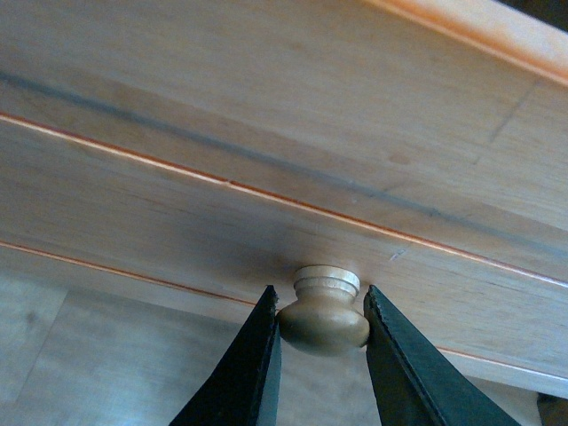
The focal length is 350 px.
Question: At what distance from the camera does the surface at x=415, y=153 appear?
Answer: 2.4 inches

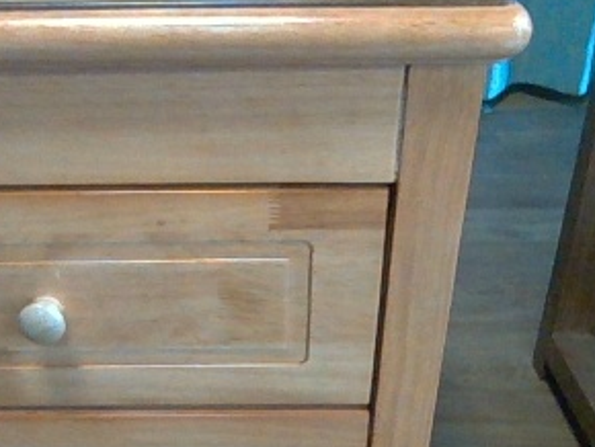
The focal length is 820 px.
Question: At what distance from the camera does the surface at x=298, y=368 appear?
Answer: 18.5 inches

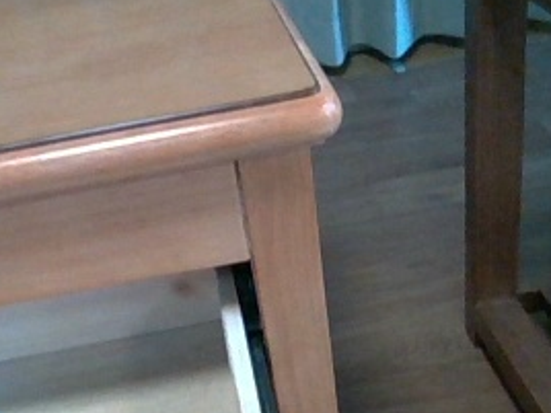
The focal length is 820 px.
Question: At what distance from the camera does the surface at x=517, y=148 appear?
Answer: 31.9 inches

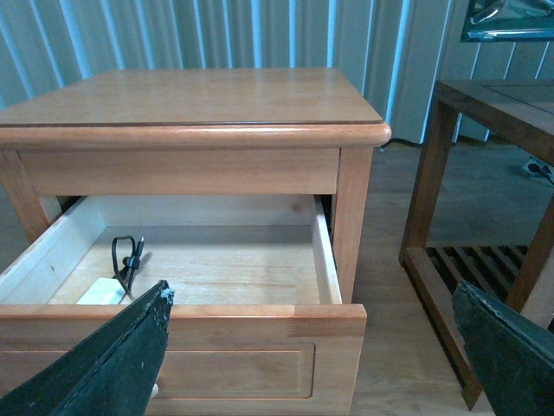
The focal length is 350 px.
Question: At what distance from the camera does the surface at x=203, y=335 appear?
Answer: 10.8 inches

